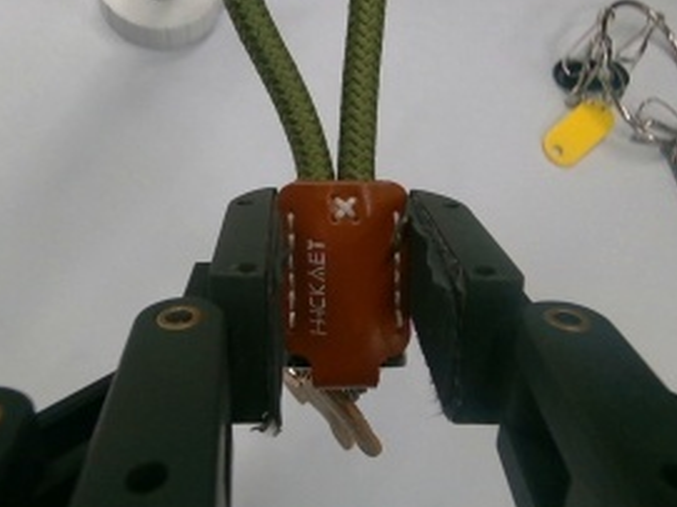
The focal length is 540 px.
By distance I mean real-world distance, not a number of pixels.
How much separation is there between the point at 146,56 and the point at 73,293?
0.394 ft

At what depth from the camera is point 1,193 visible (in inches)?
8.93

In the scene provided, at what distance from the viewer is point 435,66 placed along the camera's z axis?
0.970ft

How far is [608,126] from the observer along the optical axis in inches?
11.98

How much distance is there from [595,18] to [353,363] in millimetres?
323

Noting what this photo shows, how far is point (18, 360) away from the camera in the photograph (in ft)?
0.697

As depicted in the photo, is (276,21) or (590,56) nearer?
(276,21)

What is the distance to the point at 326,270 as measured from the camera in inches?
3.79

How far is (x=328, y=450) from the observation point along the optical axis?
232 mm

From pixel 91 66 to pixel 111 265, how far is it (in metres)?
0.099

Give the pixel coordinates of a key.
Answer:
(336, 413)

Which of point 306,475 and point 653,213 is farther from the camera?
point 653,213

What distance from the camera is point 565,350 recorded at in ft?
0.228

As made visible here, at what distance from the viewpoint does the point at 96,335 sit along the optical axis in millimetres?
222

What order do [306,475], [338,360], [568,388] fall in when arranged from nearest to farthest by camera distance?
[568,388] → [338,360] → [306,475]

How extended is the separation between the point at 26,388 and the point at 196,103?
147mm

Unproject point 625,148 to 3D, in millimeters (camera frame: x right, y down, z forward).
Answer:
(161, -59, 311)

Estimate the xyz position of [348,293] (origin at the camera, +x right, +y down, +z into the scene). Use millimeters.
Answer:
(2, 7, 96)
